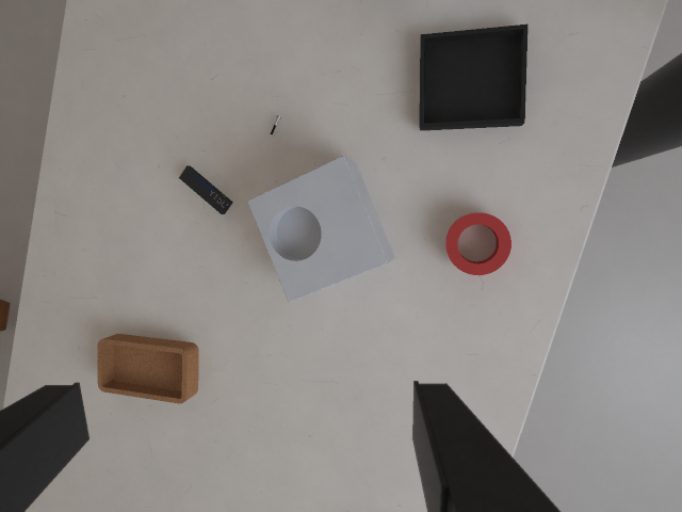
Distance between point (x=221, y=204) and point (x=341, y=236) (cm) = 13.7 cm
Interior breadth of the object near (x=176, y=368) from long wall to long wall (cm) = 4.6 cm
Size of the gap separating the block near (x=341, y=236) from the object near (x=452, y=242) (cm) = 4.5 cm
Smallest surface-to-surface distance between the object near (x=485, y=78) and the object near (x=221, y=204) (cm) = 18.6 cm
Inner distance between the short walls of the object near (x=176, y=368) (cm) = 9.2 cm
